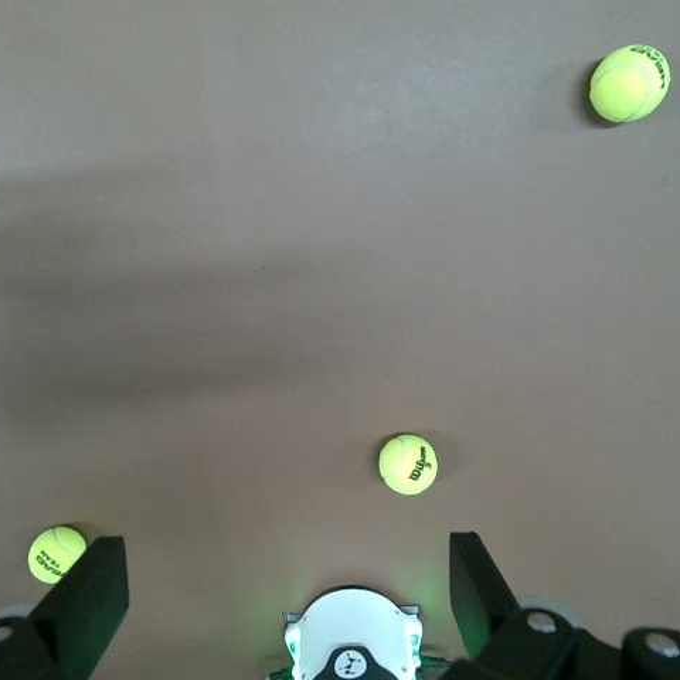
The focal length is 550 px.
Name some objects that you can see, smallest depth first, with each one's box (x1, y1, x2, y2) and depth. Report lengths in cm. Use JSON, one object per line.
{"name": "yellow tennis ball", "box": [589, 44, 672, 123], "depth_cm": 50.6}
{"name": "yellow tennis ball", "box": [378, 435, 438, 494], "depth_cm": 63.4}
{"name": "yellow tennis ball", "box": [28, 526, 86, 584], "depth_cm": 69.4}

